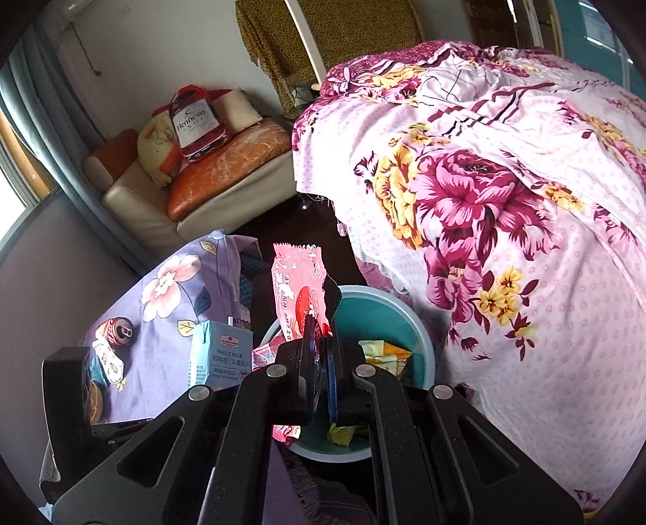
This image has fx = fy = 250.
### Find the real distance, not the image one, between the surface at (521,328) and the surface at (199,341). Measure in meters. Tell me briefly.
Close to 0.269 meters.

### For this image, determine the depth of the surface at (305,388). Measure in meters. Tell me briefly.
The camera is 0.075 meters from the surface at (305,388).

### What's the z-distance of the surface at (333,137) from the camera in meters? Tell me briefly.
It's roughly 0.410 meters from the lens.

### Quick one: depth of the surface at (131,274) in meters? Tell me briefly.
Roughly 1.019 meters.

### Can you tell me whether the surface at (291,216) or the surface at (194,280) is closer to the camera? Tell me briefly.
Closer: the surface at (194,280)

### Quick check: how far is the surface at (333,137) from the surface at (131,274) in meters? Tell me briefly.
Roughly 1.208 meters.

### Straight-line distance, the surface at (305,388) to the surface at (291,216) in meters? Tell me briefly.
1.242 meters or so.

